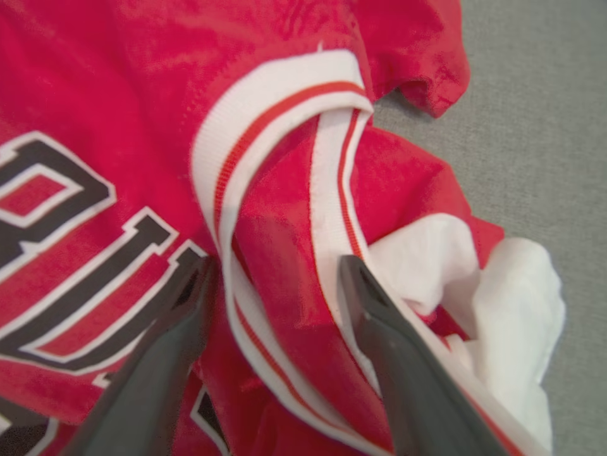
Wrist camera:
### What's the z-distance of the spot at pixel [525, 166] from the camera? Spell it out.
One hundred eighty millimetres

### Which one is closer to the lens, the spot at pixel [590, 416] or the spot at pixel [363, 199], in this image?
The spot at pixel [363, 199]

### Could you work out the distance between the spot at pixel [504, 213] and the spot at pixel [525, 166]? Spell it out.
Thirty-three millimetres

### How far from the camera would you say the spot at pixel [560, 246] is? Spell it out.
One hundred seventy-three millimetres

